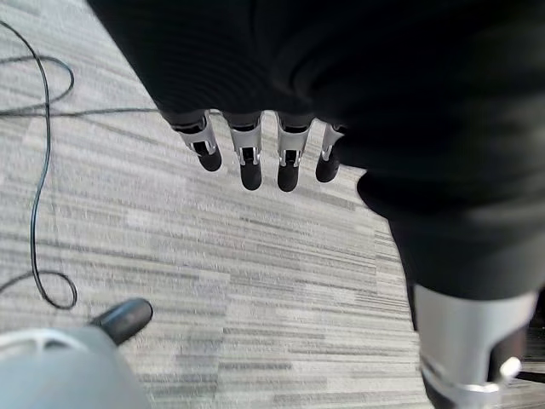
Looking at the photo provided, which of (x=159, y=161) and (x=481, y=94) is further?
(x=159, y=161)

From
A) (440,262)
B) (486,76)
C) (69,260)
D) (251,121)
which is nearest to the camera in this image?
(486,76)

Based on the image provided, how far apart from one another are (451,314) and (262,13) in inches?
3.09

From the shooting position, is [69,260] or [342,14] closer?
[342,14]

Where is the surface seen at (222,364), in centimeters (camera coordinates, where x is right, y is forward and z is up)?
(-11.1, 53.3, -28.6)

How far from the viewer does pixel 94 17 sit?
23.72 inches

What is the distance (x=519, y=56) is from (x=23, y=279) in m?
0.628

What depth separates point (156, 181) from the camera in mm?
577

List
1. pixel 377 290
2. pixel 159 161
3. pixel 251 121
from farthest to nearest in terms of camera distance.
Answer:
pixel 377 290
pixel 159 161
pixel 251 121

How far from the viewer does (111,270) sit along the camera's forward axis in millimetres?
501

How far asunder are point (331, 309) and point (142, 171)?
55.2cm

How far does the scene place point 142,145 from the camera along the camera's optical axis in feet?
1.918

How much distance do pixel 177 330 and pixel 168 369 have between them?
6.7 centimetres

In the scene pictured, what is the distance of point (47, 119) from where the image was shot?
1.728 ft

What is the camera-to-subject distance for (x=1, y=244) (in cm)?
45.1

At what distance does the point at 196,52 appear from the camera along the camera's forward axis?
2.64 inches

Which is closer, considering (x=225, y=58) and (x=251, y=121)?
(x=225, y=58)

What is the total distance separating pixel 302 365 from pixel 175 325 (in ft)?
0.978

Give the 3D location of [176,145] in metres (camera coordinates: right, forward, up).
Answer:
(-0.235, 0.616, 0.175)

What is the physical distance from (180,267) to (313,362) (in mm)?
375

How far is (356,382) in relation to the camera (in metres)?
0.665

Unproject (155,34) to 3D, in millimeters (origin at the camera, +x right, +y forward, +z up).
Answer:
(-29, 63, 44)

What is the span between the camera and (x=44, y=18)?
1.841 ft
